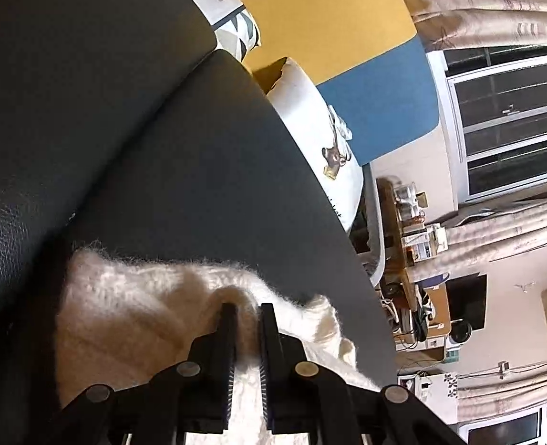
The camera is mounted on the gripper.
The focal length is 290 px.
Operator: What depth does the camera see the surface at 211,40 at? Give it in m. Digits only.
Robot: 0.257
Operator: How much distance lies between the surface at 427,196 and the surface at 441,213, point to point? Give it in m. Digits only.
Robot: 0.209
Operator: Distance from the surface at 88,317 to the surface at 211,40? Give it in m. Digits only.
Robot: 0.278
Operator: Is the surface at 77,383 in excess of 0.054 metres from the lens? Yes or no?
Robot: Yes.
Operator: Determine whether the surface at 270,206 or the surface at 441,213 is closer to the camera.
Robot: surface at 270,206
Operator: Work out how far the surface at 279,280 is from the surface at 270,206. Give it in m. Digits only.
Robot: 0.067
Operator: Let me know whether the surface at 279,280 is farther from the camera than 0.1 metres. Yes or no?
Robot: Yes.
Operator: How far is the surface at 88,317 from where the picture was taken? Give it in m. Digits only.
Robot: 0.100
